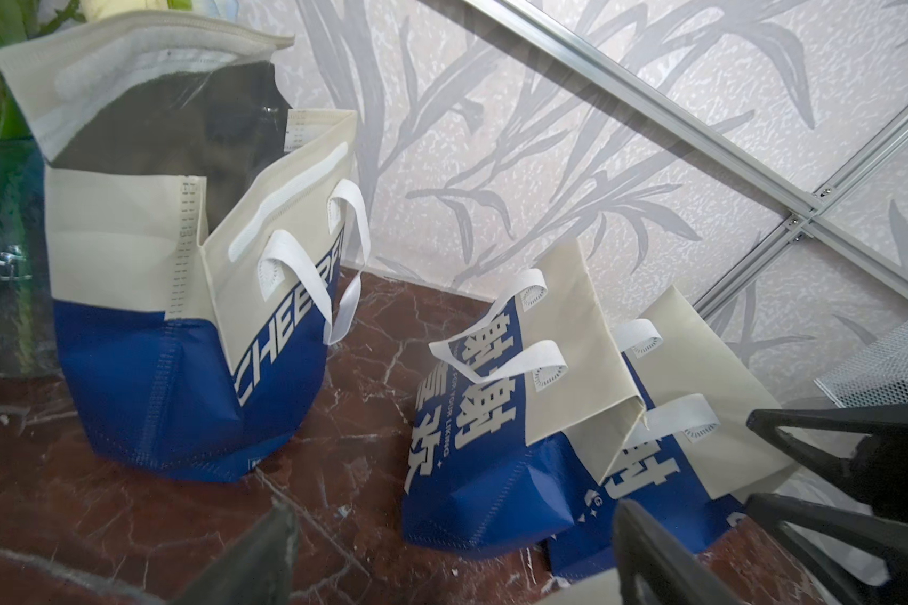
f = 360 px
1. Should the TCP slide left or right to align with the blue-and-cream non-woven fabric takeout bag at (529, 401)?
Right
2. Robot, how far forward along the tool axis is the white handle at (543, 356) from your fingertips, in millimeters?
161 millimeters
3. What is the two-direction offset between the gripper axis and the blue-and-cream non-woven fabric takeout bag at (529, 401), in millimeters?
Right by 55 millimeters and down by 83 millimeters
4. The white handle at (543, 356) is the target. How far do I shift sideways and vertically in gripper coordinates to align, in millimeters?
Right by 65 millimeters and down by 54 millimeters
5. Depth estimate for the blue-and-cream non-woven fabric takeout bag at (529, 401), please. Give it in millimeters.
265 millimeters
